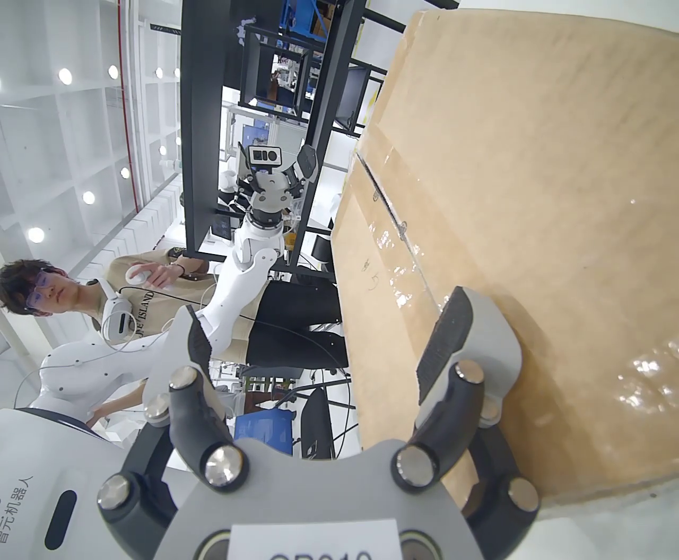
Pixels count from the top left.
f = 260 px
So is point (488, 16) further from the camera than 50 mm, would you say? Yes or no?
Yes.

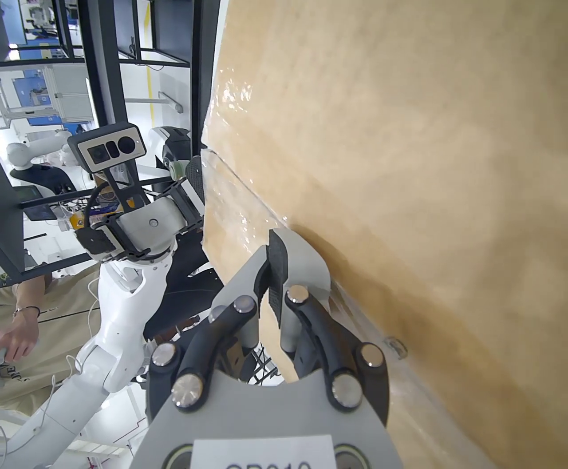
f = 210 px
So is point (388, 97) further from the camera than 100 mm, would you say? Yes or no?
No.

